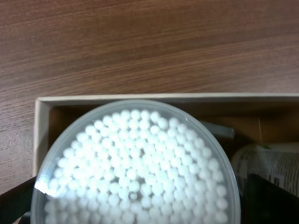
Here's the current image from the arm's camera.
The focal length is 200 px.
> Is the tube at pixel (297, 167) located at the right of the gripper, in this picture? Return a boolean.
true
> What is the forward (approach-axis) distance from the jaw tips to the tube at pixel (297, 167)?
1.6 cm more.
